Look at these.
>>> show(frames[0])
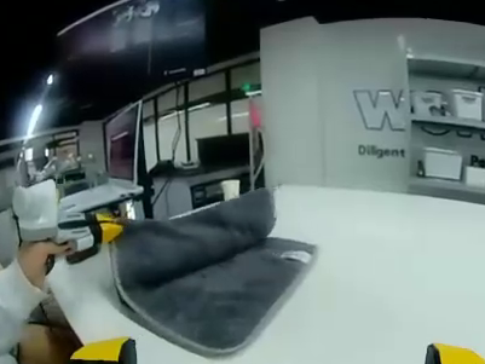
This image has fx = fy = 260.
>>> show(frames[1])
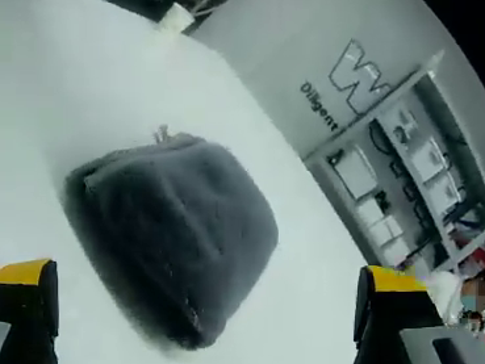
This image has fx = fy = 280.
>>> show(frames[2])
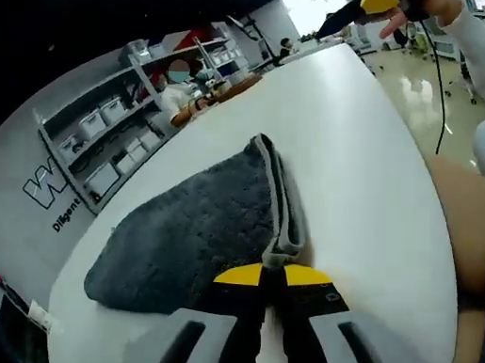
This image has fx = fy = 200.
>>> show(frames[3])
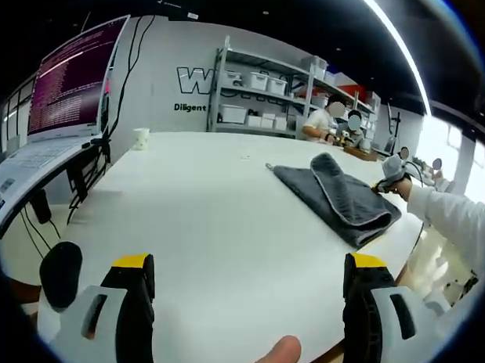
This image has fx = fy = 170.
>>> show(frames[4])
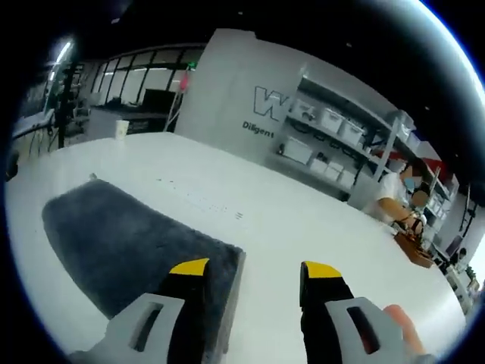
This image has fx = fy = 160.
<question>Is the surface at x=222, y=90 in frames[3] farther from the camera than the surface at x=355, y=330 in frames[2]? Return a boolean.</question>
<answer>true</answer>
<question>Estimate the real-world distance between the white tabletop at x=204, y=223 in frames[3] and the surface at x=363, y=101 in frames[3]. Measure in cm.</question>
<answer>~568.9 cm</answer>
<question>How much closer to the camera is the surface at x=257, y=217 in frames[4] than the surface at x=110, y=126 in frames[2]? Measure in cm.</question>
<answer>139.6 cm</answer>
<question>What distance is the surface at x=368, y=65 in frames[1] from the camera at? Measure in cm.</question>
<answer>~229.2 cm</answer>
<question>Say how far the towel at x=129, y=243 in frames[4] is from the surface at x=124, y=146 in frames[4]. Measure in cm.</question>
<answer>~53.5 cm</answer>
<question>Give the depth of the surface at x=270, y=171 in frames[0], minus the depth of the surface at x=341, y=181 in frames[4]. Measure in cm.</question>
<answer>103.7 cm</answer>
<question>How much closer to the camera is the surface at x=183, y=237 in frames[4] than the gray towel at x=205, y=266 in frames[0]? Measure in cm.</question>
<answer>22.9 cm</answer>
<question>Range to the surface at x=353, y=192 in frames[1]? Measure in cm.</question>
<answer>~230.2 cm</answer>
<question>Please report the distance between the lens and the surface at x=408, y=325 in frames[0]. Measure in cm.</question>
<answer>~22.7 cm</answer>
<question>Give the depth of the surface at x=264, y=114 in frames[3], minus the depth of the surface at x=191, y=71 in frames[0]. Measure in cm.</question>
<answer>195.2 cm</answer>
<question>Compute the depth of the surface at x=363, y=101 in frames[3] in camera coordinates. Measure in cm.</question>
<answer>~363.7 cm</answer>
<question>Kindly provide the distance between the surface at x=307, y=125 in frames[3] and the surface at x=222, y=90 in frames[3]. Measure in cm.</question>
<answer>~162.8 cm</answer>
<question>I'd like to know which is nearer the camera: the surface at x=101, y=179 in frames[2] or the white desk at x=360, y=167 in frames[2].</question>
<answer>the white desk at x=360, y=167 in frames[2]</answer>
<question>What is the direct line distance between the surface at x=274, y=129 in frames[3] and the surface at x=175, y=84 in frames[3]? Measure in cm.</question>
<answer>~178.8 cm</answer>
